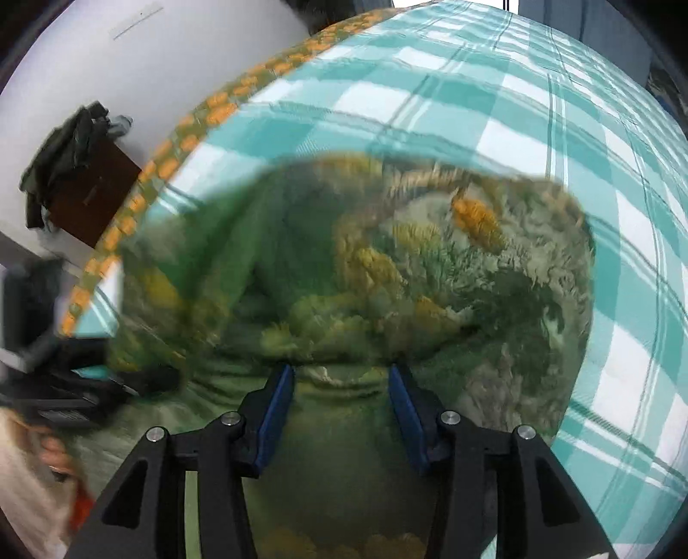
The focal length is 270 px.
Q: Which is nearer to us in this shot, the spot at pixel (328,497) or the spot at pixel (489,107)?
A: The spot at pixel (328,497)
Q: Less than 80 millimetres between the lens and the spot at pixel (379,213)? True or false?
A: False
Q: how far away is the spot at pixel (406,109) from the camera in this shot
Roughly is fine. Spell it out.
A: Two hundred ten millimetres
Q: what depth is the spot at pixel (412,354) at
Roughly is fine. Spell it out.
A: One hundred eighteen millimetres
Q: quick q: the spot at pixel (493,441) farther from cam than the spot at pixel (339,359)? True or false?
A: False
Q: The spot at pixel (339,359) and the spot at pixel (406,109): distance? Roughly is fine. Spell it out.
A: Two hundred forty-two millimetres
